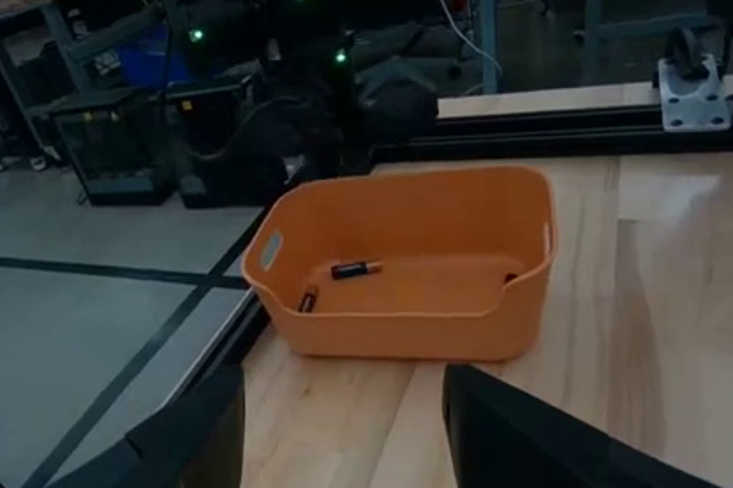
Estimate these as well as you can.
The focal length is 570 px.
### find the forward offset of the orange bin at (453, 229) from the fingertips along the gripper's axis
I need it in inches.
Still 12.6 inches.

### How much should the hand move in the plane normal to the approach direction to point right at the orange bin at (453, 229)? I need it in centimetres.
The gripper should go 11.3 centimetres right and 4.8 centimetres down.

